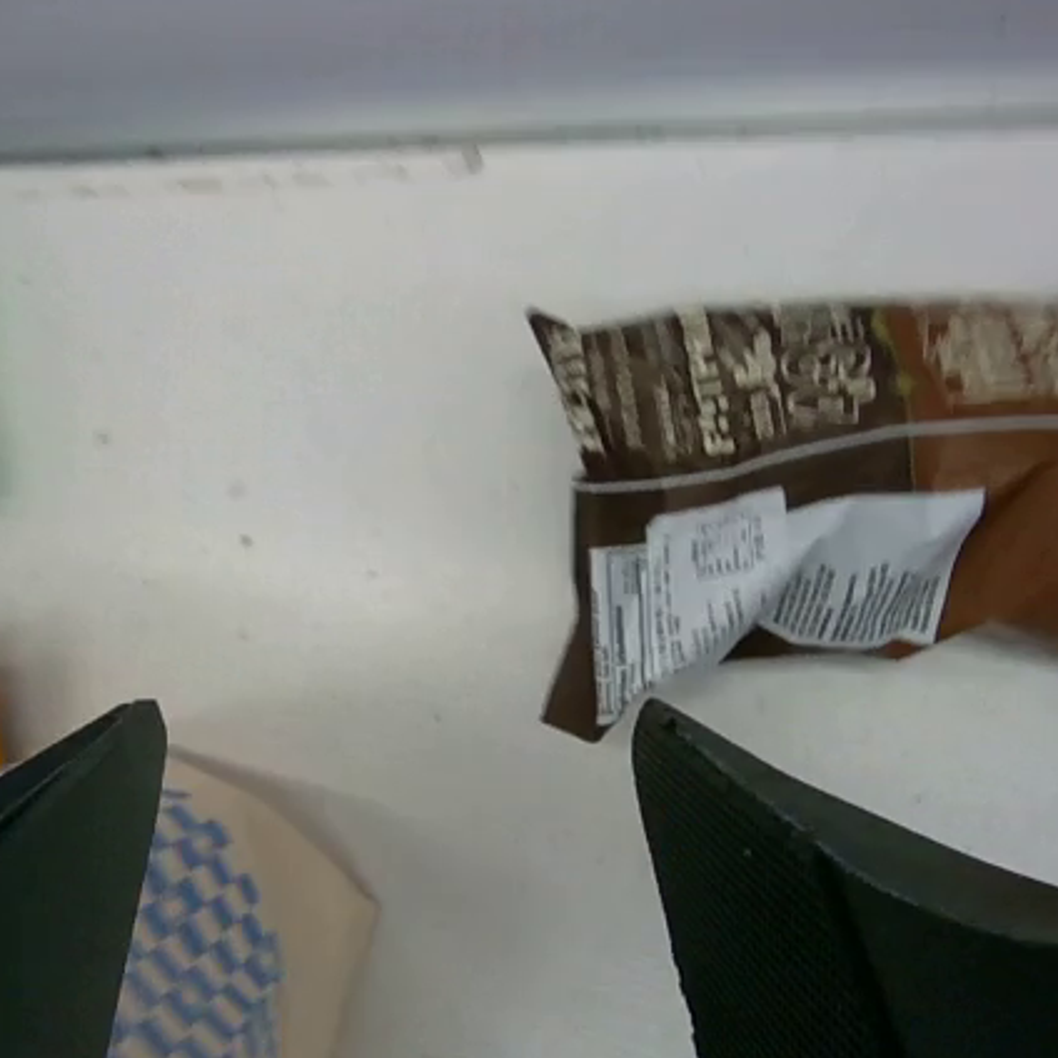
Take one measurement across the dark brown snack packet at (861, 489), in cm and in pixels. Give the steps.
Real size ≈ 11.4 cm
Opposite edges: (852, 305), (869, 649)
Size in the image = √((869 - 852)² + (649 - 305)²) = 344 px
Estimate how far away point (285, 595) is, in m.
0.46
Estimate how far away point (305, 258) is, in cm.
47.7
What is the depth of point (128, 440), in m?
0.50
